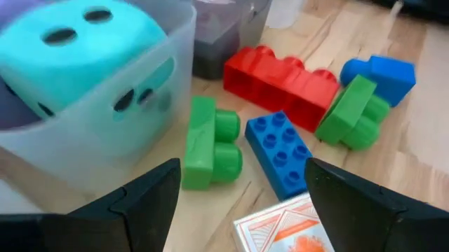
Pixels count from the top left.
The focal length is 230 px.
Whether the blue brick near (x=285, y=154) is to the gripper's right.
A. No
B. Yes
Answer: B
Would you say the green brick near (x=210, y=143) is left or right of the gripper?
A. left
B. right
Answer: A
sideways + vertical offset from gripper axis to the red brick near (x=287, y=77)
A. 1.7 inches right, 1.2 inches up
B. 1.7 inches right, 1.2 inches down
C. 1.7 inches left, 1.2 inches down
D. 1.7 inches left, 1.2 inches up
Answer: A
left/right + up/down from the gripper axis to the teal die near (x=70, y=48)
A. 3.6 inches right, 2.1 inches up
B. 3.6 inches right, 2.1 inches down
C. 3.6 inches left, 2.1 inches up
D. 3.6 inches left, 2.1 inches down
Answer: C
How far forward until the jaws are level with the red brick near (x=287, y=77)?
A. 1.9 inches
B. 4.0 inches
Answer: B
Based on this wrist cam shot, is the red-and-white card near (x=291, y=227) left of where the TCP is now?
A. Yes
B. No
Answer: B
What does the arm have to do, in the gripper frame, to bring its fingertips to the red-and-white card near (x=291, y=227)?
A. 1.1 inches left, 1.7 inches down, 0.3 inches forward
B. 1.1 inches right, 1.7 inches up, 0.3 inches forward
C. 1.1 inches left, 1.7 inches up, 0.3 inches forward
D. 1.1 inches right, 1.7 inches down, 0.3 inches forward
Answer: D
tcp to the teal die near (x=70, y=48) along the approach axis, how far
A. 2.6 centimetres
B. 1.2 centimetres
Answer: A
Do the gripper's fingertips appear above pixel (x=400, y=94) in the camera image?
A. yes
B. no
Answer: B
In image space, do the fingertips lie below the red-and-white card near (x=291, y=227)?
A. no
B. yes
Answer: A
